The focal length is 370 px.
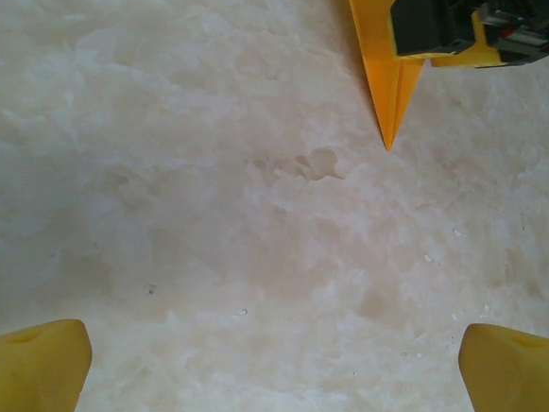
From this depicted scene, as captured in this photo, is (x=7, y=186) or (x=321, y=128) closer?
(x=7, y=186)

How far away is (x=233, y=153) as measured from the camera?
0.845 feet

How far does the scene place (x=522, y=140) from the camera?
1.497ft

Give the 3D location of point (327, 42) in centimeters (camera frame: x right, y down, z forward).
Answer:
(4.7, -14.7, 33.3)

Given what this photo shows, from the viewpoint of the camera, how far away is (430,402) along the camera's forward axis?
283mm

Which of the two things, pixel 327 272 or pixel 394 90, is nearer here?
pixel 327 272

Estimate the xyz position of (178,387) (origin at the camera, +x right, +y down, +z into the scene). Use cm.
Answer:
(-5.3, 10.0, 20.3)

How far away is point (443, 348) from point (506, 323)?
9.3cm

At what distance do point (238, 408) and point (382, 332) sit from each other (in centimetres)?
12.2

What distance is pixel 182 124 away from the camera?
245 mm

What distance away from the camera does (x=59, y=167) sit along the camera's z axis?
203 millimetres

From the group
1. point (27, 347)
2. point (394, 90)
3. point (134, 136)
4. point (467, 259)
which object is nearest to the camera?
point (27, 347)

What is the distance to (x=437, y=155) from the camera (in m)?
0.367

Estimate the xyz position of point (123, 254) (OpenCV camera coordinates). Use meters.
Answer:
(-0.085, 0.027, 0.207)

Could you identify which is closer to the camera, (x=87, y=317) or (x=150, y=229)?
(x=87, y=317)

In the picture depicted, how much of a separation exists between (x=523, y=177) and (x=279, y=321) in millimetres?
364

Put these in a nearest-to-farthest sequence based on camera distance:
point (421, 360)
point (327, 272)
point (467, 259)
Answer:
point (327, 272)
point (421, 360)
point (467, 259)

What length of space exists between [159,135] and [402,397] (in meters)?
0.252

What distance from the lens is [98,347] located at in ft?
0.622

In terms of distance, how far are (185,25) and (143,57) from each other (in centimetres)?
4.6

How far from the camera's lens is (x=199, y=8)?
0.904 ft

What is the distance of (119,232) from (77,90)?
8.9cm

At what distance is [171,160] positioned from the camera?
0.235 meters
